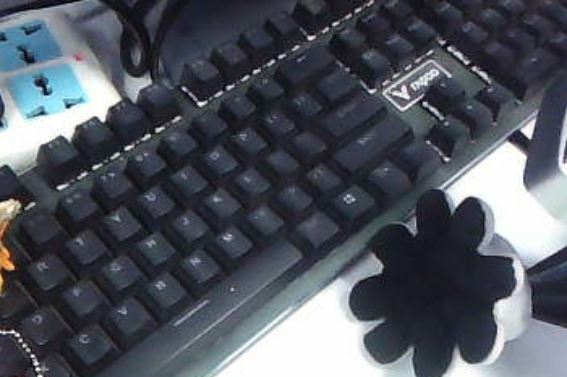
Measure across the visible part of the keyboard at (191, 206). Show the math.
Physical size ~ 13.1 cm
Endpoints: (131, 100), (263, 333)
Apparent size = sqrt((263 - 131)**2 + (333 - 100)**2) = 268 px
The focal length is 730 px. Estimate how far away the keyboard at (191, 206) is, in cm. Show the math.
Distance = focal length * physical size / apparent size = 730 * 13.1 / 268 = 35.7 cm
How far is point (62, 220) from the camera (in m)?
0.329
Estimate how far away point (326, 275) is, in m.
0.348
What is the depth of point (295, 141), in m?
0.365
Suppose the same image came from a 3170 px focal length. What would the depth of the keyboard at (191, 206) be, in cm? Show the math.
Distance = focal length * physical size / apparent size = 3170 * 13.1 / 268 = 155.0 cm
